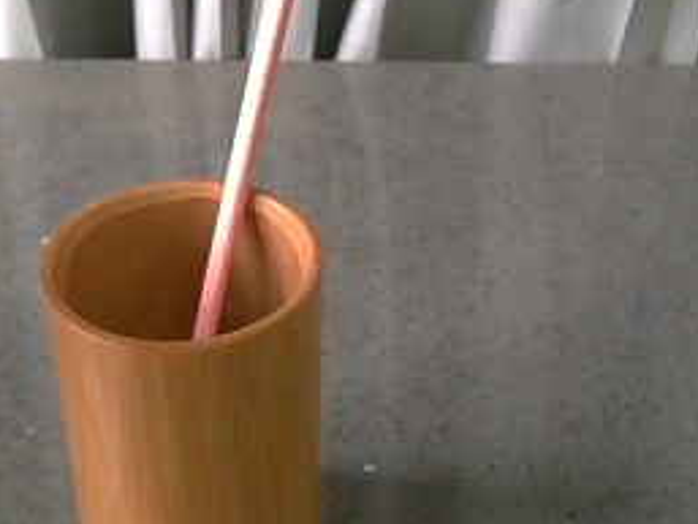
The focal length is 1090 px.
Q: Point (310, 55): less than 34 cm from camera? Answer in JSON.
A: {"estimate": false}
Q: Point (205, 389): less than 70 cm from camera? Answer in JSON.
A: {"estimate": true}
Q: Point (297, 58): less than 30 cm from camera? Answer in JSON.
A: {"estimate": false}
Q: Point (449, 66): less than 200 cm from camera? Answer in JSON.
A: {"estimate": true}
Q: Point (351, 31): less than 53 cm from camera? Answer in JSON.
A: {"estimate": false}
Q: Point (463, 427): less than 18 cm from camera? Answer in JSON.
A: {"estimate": false}
